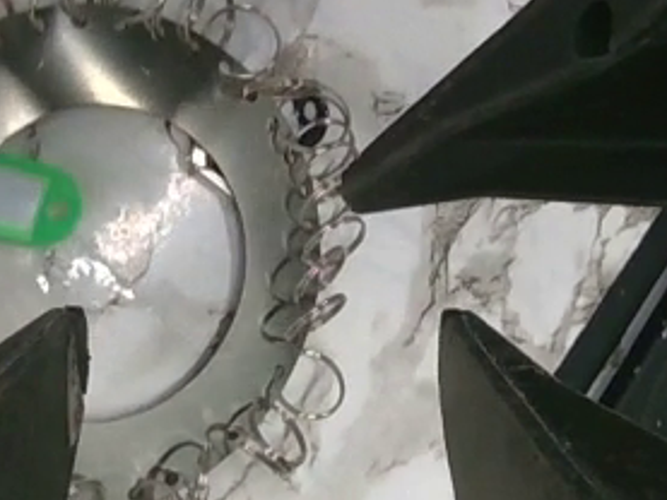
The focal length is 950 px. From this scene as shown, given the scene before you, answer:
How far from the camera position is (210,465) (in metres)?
0.279

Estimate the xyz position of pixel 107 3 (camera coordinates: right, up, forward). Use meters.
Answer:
(-0.061, 0.066, 0.249)

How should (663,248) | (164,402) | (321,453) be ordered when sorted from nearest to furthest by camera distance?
(164,402), (321,453), (663,248)

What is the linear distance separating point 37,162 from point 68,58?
0.094 feet

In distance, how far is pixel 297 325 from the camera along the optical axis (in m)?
0.292

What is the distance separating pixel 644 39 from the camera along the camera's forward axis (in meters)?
0.133

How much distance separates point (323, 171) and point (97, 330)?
87 millimetres

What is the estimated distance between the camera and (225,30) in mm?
277

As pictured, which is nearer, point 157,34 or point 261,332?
point 157,34

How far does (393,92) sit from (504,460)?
0.221m

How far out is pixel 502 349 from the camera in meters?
0.125

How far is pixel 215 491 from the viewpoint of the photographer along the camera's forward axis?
28.2 centimetres

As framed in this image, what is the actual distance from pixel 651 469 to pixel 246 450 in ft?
0.701

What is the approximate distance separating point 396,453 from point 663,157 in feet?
0.546

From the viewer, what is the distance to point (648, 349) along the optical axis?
0.393 m

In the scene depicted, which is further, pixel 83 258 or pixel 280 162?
pixel 280 162

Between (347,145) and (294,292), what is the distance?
5.0cm

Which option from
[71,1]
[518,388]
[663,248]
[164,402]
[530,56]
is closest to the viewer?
[518,388]

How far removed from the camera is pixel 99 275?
260 mm

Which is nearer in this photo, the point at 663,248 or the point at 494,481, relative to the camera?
the point at 494,481

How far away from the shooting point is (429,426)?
32.7 centimetres

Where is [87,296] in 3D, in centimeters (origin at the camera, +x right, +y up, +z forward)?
(-6.8, -1.3, 25.8)

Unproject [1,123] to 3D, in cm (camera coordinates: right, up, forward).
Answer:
(-8.5, 3.2, 23.8)
